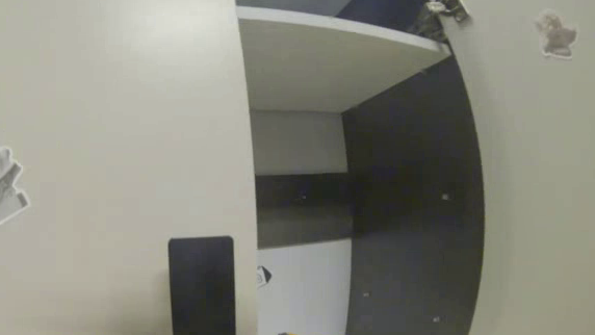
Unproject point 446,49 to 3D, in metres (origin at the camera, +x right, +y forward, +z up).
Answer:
(0.175, 0.323, 0.142)

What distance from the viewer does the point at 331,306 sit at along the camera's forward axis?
52.7 centimetres

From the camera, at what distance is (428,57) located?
33.8 centimetres

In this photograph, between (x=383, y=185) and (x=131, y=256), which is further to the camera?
(x=383, y=185)

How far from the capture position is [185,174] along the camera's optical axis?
0.585ft

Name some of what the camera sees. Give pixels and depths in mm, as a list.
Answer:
- pale shelf (325, 59): 358 mm

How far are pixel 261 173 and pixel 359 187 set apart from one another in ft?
0.521

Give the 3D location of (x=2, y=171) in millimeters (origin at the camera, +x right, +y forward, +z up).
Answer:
(-165, 134, -1)

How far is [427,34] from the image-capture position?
341 mm

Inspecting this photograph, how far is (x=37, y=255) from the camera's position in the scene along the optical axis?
0.137m

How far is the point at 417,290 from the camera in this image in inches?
15.47

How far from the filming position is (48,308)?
13.5cm

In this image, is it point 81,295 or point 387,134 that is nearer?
point 81,295

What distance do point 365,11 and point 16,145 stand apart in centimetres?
47.0

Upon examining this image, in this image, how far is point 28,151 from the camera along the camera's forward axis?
143mm

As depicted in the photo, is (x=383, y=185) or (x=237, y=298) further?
(x=383, y=185)

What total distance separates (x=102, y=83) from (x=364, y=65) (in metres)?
0.291
